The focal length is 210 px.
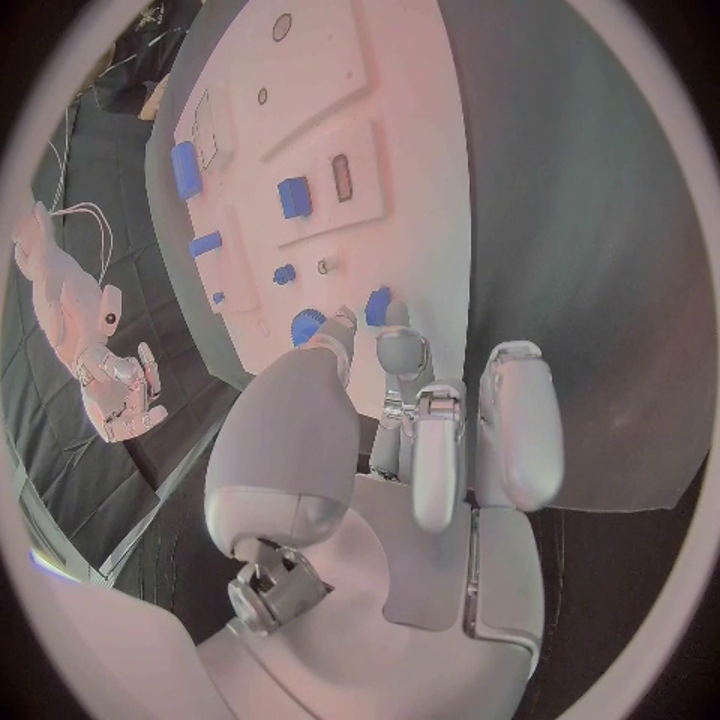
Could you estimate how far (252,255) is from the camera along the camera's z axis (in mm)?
197

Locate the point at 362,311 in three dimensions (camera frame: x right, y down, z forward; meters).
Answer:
(-0.001, -0.034, 0.164)

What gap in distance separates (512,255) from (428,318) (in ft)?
0.216

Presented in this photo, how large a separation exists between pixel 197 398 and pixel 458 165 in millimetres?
1502

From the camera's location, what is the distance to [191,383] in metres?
0.983

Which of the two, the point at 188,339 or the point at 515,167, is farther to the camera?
the point at 188,339

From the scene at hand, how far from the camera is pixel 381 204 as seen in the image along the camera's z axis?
0.359ft

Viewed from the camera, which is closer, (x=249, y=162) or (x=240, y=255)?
(x=249, y=162)

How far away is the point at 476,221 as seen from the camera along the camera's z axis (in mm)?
97

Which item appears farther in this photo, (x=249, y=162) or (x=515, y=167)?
(x=249, y=162)

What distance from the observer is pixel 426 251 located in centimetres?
11.7

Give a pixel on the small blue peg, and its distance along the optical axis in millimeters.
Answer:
[375,305], 132 millimeters

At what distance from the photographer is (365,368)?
0.194 meters

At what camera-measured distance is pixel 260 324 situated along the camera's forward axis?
0.257 meters

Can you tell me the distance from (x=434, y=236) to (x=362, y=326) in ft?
0.276

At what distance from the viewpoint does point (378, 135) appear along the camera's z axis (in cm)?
9.3

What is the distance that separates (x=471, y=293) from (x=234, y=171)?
0.797 ft

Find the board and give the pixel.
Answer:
(419, 135)

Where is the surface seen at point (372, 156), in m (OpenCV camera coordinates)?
(0.005, -0.098, 0.096)
